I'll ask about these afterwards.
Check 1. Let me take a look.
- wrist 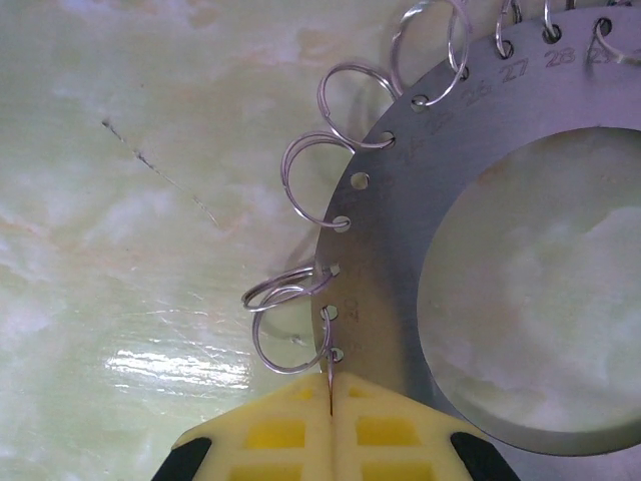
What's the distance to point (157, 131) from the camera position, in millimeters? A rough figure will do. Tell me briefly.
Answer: The camera sees point (157, 131) at a depth of 104 millimeters.
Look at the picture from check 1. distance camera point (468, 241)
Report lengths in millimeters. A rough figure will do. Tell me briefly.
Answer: The camera sees point (468, 241) at a depth of 104 millimeters.
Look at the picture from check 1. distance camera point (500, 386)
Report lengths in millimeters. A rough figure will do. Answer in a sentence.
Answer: The estimated depth of point (500, 386) from the camera is 109 millimeters.
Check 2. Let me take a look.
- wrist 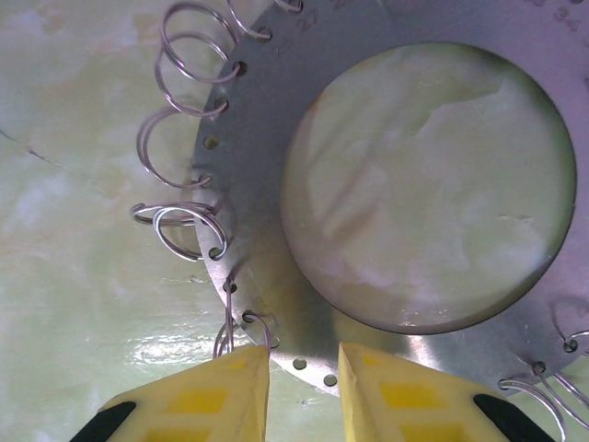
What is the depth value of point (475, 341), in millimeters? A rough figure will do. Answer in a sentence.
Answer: Relative to the camera, point (475, 341) sits at a depth of 114 millimeters.
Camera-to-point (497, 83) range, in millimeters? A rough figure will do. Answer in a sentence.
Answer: From the viewpoint of this photo, point (497, 83) is 103 millimeters away.
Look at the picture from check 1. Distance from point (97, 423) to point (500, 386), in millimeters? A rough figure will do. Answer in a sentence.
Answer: The direct distance between point (500, 386) and point (97, 423) works out to 120 millimeters.
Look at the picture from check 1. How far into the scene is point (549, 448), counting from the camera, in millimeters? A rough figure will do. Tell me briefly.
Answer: Looking through the camera, point (549, 448) is about 111 millimeters away.
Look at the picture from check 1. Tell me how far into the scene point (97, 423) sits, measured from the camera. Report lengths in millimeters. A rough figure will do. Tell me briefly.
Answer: The camera is separated from point (97, 423) by 117 millimeters.
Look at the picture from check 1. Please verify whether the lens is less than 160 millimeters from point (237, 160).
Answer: Yes
